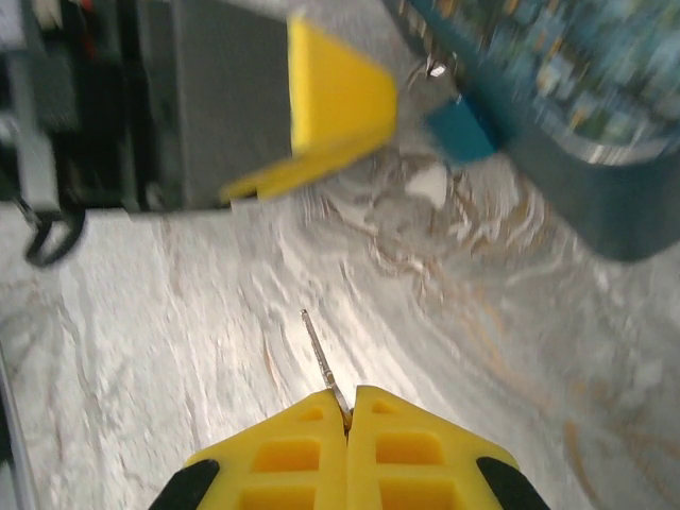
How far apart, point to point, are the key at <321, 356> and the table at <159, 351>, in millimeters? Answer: 122 mm.
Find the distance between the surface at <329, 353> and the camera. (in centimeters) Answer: 18 cm.
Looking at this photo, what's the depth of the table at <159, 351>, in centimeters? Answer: 25 cm.
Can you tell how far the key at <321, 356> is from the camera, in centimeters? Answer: 18 cm.
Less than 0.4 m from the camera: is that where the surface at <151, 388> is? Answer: Yes.
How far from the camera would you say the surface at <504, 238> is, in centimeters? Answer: 16 cm.
